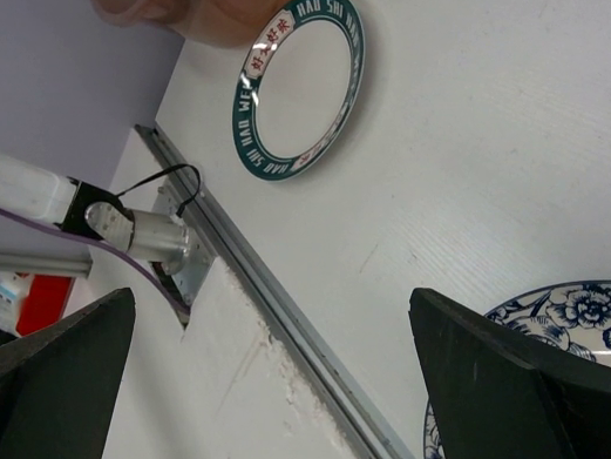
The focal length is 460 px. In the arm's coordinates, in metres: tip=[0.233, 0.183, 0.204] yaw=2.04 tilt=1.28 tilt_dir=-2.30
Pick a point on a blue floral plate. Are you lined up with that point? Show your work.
Blue floral plate: pixel (586, 318)
Where the gripper would land if lowered straight down: (528, 321)
Gap right in the image ~ 0.029 m
Gap up in the image ~ 0.000 m
Image right, in the arm's axes = (cos(yaw), sin(yaw)) = (cos(2.04), sin(2.04)) = (-0.452, 0.892)
Image up, in the arm's axes = (-sin(yaw), cos(yaw)) = (-0.892, -0.452)
Move = gap right * image right + gap up * image up = 0.029 * (-0.452, 0.892) + 0.000 * (-0.892, -0.452) = (-0.013, 0.026) m
Target = tip + move = (0.233, 0.183) + (-0.013, 0.026) = (0.220, 0.209) m
Distance to move = sqrt((-0.013)**2 + 0.026**2) = 0.029 m
Lined up (within 0.02 m)? 0.029 >= 0.02, so no
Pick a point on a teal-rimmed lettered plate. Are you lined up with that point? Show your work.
Teal-rimmed lettered plate: pixel (299, 83)
Where the gripper would land if lowered straight down: (528, 321)
Gap right in the image ~ -0.198 m
Gap up in the image ~ 0.258 m
Image right, in the arm's axes = (cos(yaw), sin(yaw)) = (cos(2.04), sin(2.04)) = (-0.452, 0.892)
Image up, in the arm's axes = (-sin(yaw), cos(yaw)) = (-0.892, -0.452)
Move = gap right * image right + gap up * image up = -0.198 * (-0.452, 0.892) + 0.258 * (-0.892, -0.452) = (-0.141, -0.293) m
Target = tip + move = (0.233, 0.183) + (-0.141, -0.293) = (0.092, -0.110) m
Distance to move = sqrt((-0.141)**2 + (-0.293)**2) = 0.325 m
Lined up (within 0.02 m)? 0.325 >= 0.02, so no
